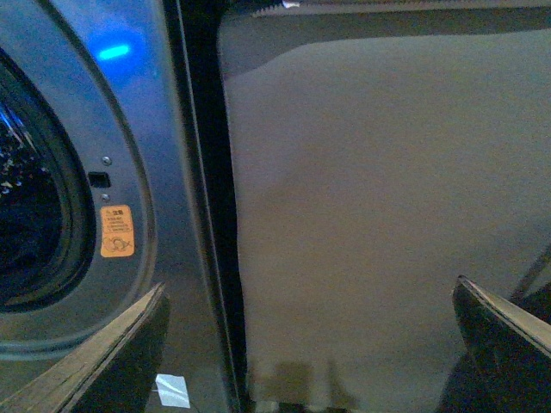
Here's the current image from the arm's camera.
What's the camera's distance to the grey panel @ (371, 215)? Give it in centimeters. 30.0cm
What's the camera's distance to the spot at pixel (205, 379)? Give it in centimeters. 41.7cm
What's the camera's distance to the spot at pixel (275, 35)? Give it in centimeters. 24.7cm
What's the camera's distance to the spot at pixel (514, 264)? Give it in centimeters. 30.5cm
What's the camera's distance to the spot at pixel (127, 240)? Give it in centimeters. 33.3cm
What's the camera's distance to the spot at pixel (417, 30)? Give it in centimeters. 23.4cm
